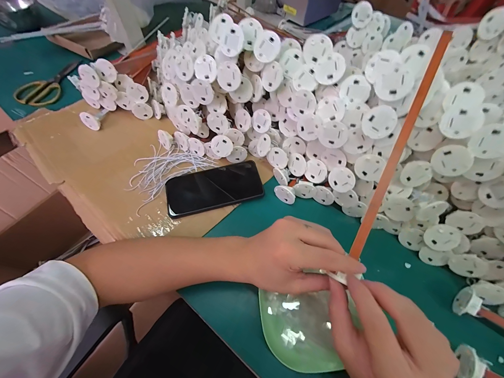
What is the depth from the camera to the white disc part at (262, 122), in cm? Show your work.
Opposite edges: (261, 109), (261, 133)
Physical span parallel to the image plane ≈ 4.3 cm
Apparent span = 133 − 109 = 24 px
Focal length ≈ 220 px
Depth = focal length × physical span / apparent span = 220 × 4.3 / 24 = 39.4 cm
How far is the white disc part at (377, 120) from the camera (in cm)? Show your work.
Opposite edges: (361, 122), (397, 122)
Physical span parallel to the image plane ≈ 4.4 cm
Apparent span = 397 − 361 = 36 px
Depth = focal length × physical span / apparent span = 220 × 4.4 / 36 = 26.9 cm
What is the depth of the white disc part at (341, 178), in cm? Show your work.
Opposite edges: (328, 179), (355, 179)
Physical span parallel to the image plane ≈ 4.2 cm
Apparent span = 355 − 328 = 27 px
Depth = focal length × physical span / apparent span = 220 × 4.2 / 27 = 34.2 cm
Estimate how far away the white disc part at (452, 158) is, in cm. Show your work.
Opposite edges: (430, 161), (473, 161)
Physical span parallel to the image plane ≈ 5.5 cm
Apparent span = 473 − 430 = 43 px
Depth = focal length × physical span / apparent span = 220 × 5.5 / 43 = 28.1 cm
